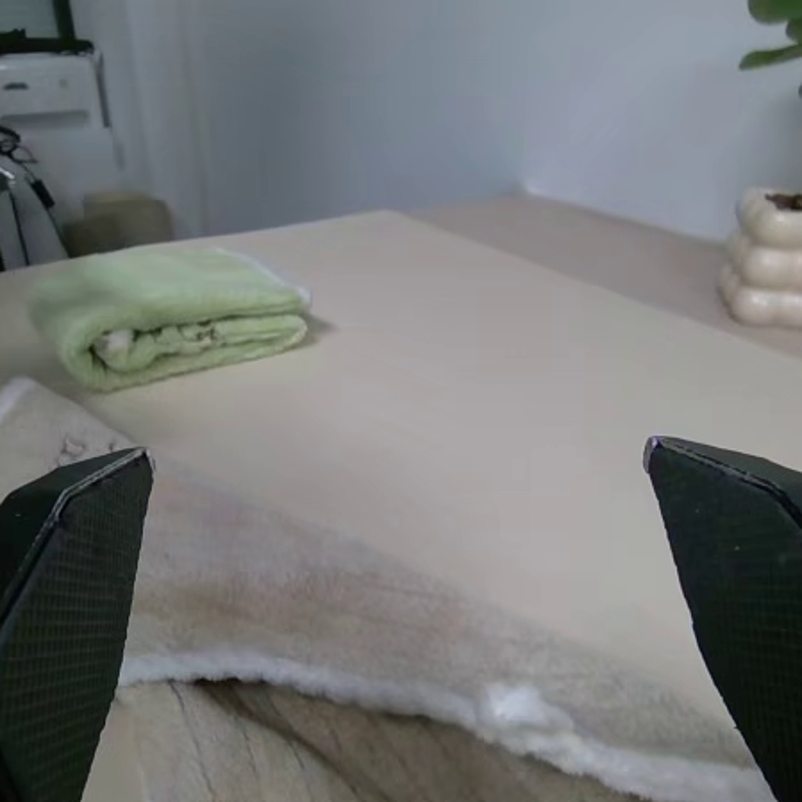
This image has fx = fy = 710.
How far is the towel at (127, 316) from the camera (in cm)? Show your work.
Real size ≈ 15.4 cm
Opposite edges: (44, 335), (283, 283)
Size in pixels = √((283 - 44)² + (335 - 283)²) = 245 px
Depth = focal length × real size / size in pixels = 710 × 15.4 / 245 = 44.6 cm
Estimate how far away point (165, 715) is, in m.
0.215
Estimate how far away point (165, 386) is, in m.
0.421
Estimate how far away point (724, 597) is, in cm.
8.2
